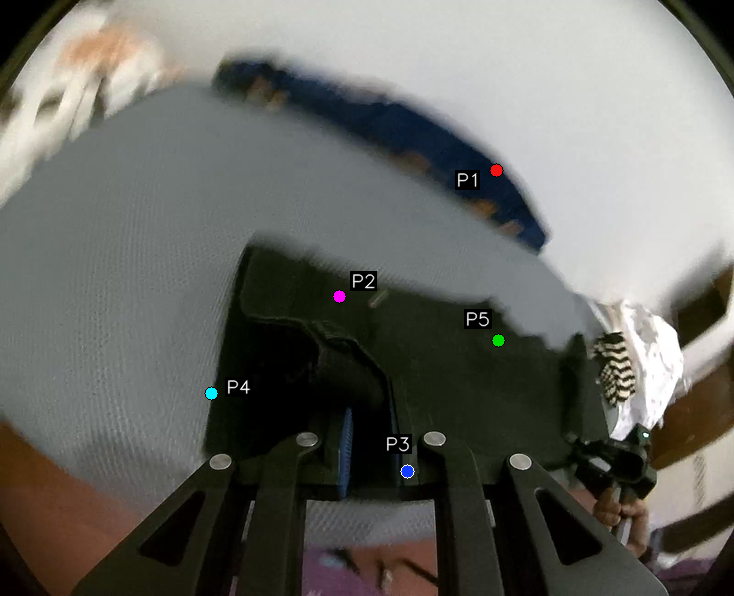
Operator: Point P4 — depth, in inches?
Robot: 6.7 inches
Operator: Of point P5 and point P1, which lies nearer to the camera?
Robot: Point P5
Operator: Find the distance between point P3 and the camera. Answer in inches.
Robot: 2.6 inches
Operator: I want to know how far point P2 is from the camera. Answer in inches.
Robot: 8.9 inches
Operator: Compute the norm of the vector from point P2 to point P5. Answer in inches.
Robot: 8.3 inches
